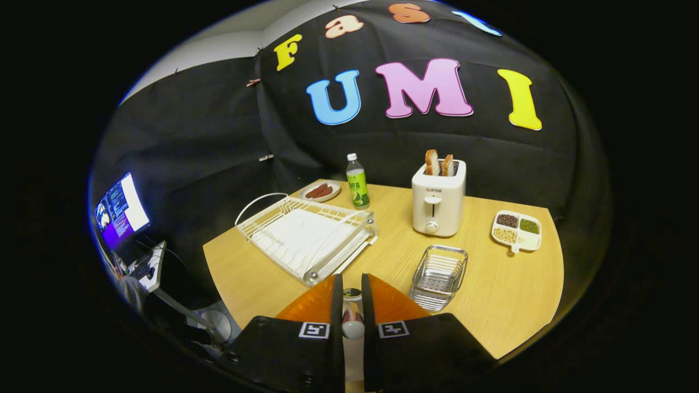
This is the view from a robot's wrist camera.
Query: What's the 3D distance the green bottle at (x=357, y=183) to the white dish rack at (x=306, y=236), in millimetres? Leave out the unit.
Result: 255
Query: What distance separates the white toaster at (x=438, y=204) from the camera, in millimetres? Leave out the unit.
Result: 373
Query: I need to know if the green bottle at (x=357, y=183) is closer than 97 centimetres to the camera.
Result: Yep.
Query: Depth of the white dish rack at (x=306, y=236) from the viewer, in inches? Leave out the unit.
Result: 20.6
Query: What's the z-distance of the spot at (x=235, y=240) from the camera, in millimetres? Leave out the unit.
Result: 589
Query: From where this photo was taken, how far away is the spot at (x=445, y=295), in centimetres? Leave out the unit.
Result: 19.2
